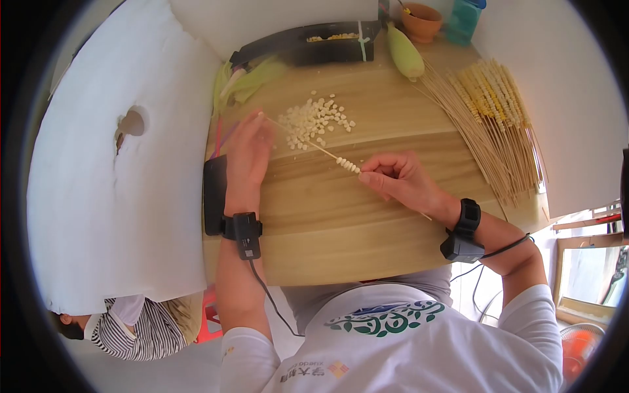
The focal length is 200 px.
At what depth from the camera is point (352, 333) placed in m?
0.23

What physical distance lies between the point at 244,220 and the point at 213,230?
0.17m

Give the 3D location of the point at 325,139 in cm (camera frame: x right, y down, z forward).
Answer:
(-0.9, -9.9, 35.3)

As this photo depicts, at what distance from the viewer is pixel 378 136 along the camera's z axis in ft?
1.11

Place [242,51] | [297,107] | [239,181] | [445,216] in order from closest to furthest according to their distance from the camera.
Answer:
[445,216], [239,181], [297,107], [242,51]

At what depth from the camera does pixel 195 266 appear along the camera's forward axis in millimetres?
310

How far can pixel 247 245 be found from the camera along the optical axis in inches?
10.18

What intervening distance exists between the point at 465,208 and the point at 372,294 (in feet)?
0.86

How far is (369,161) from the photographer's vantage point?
0.27 metres

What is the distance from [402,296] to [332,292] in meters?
0.19

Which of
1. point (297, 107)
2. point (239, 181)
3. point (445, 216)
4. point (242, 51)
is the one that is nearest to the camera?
point (445, 216)

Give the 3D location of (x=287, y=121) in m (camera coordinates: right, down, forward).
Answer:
(-0.083, -0.140, 0.366)

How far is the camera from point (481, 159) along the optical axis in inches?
11.67

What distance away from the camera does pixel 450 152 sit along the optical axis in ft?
1.03

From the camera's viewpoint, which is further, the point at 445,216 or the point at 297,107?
the point at 297,107

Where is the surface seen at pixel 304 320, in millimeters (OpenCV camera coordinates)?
(-66, 322, 436)

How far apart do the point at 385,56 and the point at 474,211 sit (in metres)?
0.37

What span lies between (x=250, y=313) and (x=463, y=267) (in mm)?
1154

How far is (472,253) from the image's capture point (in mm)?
219

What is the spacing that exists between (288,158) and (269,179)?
5.0cm

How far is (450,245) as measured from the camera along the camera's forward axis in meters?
0.23

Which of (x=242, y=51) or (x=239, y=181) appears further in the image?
(x=242, y=51)

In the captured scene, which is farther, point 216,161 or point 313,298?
point 313,298
